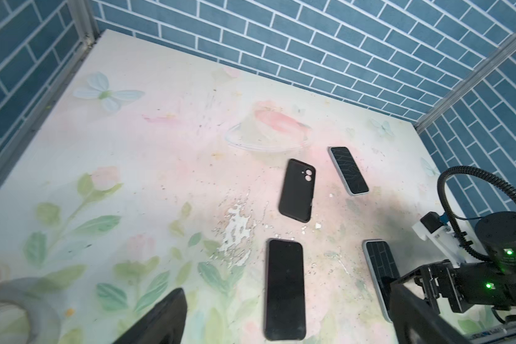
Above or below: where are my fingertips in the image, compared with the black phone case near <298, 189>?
below
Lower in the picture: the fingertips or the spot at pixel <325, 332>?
the spot at pixel <325, 332>
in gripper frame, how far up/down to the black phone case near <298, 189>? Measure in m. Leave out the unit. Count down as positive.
0.162
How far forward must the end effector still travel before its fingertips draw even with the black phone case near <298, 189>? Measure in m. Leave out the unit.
0.363
